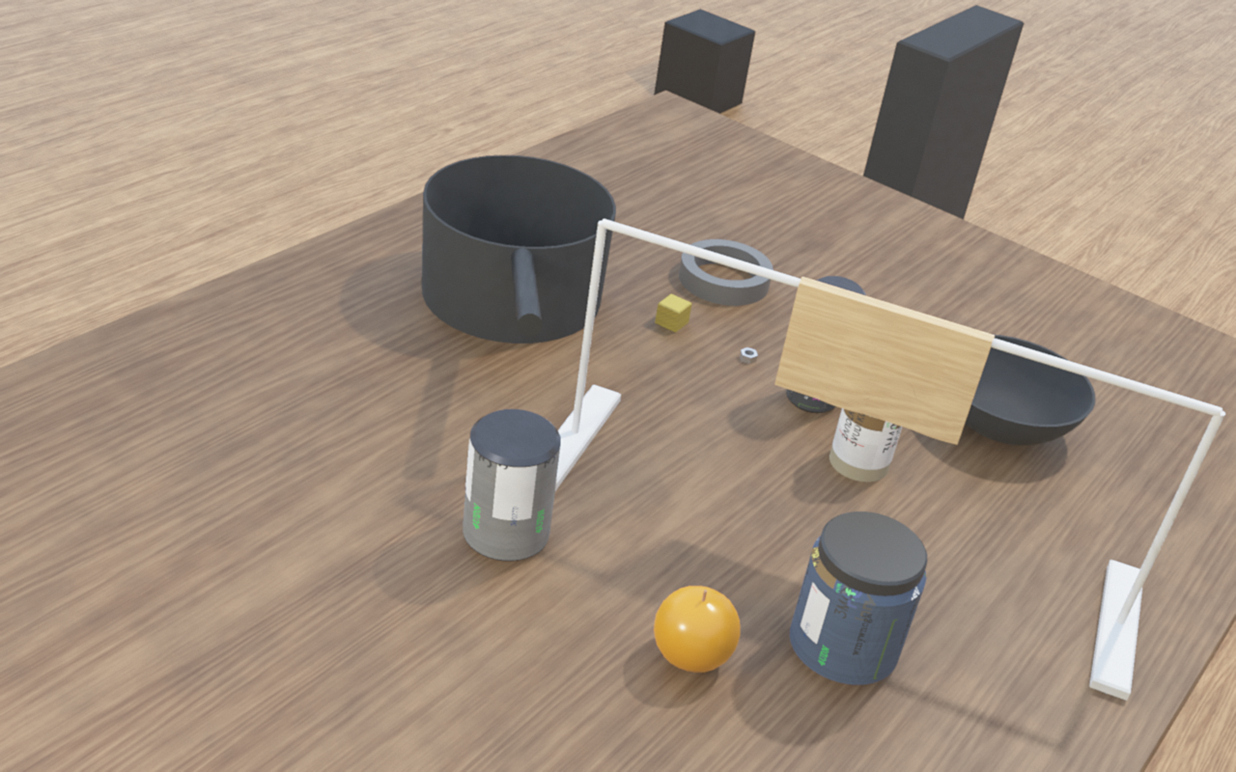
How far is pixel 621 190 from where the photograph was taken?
5.577 feet

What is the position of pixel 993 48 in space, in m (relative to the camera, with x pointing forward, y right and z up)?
(2.483, 0.684, 0.616)

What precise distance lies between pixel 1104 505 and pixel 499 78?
8.284 feet

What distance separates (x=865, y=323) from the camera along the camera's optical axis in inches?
42.93

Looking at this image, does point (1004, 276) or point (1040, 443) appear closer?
point (1040, 443)

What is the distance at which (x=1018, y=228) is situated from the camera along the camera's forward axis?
3198 mm

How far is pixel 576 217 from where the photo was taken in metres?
1.50

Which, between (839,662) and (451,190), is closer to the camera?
(839,662)

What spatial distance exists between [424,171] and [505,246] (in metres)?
1.80

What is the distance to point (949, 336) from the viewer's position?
106.9cm

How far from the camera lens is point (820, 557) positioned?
1.04 metres

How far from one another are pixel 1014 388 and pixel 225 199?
1.93 metres

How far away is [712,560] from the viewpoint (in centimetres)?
116.9

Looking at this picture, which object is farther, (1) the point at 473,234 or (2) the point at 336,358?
(1) the point at 473,234

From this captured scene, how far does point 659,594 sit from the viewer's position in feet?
3.70

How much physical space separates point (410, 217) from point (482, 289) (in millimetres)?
261

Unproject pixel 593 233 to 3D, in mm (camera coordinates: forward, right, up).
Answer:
(1488, -27, 167)
